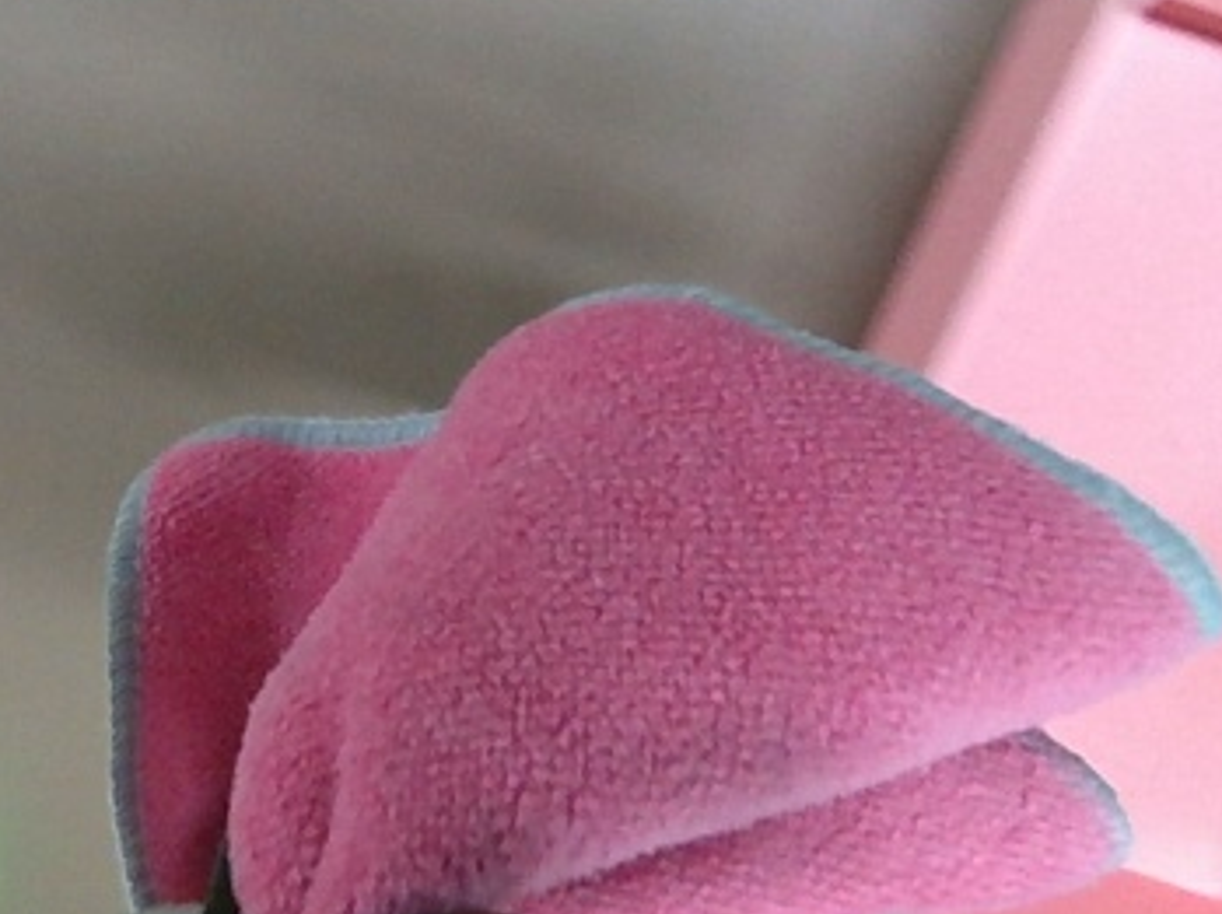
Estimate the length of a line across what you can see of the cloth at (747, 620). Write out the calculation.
Physical size ≈ 12.8 cm
Endpoints: (125, 846), (1119, 486)
Size in the image = √((1119 - 125)² + (846 - 486)²) = 1057 px
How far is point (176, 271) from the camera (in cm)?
49.8
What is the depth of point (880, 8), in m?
0.43
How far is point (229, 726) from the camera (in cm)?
17.9
